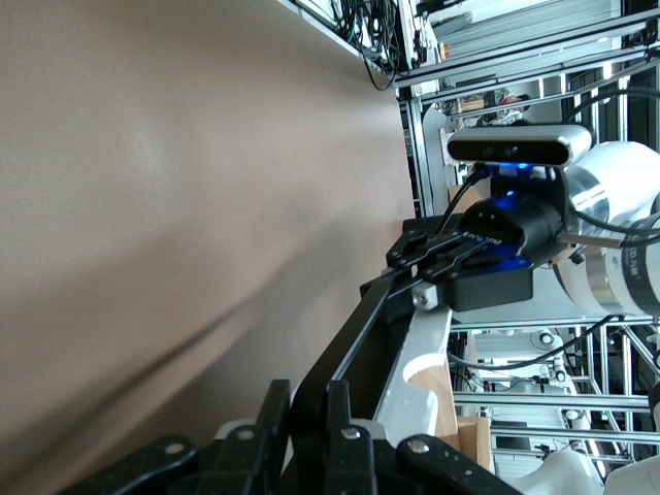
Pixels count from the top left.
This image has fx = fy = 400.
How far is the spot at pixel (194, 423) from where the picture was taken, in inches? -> The depth is 12.0 in.
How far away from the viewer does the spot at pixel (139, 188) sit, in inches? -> 10.7 in from the camera.
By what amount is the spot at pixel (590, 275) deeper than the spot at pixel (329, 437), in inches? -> Around 8.5 in, I think.
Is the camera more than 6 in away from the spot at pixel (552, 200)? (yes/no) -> yes
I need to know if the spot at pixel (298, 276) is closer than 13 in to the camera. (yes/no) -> no
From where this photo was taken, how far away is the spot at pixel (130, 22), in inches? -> Its depth is about 10.9 in.
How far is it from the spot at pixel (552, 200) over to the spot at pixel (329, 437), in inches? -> Roughly 10.5 in.
